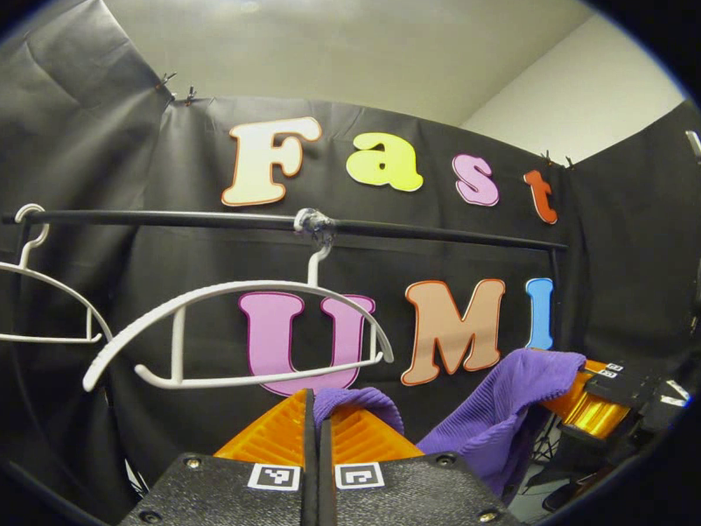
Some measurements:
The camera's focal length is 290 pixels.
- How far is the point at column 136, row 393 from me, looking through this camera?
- Approximately 455 millimetres.
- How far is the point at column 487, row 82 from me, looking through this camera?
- Approximately 1355 millimetres.
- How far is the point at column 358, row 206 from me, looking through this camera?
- Approximately 699 millimetres.
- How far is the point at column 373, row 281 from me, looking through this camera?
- Approximately 640 millimetres.
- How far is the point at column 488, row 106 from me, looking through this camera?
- Approximately 1532 millimetres.
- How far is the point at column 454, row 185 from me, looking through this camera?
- Approximately 789 millimetres.
